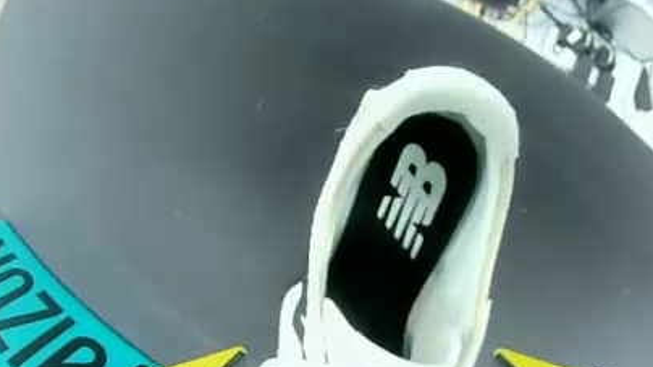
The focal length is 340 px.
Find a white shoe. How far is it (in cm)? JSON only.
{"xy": [416, 194], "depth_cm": 18.9}
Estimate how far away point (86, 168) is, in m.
0.235
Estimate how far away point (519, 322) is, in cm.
24.4
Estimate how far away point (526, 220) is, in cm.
22.4
